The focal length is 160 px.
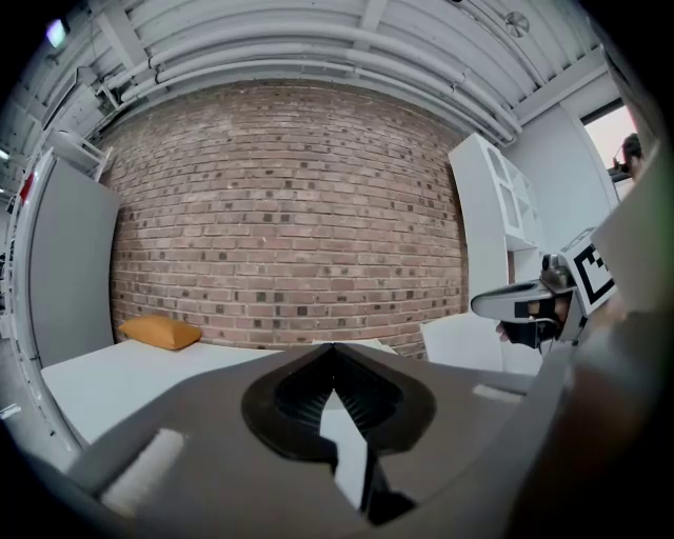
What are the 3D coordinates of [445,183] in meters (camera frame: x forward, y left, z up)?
(0.892, -0.775, 0.580)

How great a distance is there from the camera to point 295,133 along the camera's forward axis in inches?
28.35

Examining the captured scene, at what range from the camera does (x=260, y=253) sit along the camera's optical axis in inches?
25.69

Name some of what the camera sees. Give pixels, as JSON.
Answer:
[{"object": "cushion", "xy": [160, 333]}]

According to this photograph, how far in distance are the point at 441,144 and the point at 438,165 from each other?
291mm

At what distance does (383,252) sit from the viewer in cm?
75.6

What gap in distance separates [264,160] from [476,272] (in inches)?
51.04

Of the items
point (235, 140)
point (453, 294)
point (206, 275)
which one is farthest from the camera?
point (453, 294)

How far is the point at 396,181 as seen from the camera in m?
0.807

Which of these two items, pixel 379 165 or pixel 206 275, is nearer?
pixel 206 275

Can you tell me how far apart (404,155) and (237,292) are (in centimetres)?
121.6

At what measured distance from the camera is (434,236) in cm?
82.7

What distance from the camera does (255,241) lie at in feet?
2.136

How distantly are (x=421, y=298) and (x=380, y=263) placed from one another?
0.309 metres

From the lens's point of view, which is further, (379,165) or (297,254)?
(379,165)

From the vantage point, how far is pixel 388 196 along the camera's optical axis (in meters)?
0.787

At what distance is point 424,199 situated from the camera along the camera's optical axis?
0.836 metres

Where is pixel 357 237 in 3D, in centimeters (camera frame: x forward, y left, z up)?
(73.6, -11.2, 14.2)
